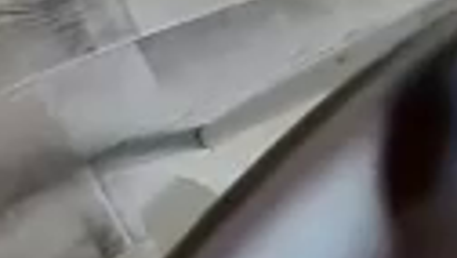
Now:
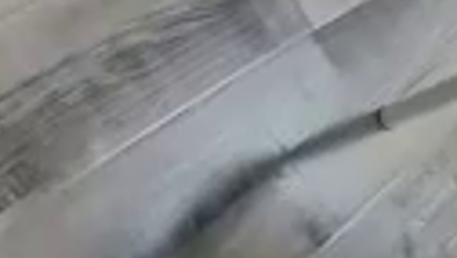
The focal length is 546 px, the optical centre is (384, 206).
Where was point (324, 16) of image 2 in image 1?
[154, 24]
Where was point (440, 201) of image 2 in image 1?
hidden
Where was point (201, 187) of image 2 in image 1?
out of view
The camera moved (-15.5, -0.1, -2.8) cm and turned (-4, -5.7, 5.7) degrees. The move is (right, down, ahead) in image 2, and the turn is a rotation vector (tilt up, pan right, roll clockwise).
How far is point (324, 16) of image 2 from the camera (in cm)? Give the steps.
In image 1: (154, 24)
Lens distortion: too large to triangulate
Estimated depth ≈ 61.8 cm
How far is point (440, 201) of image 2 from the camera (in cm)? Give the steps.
In image 1: hidden, so can't triangulate
Estimated depth ≈ 69.3 cm
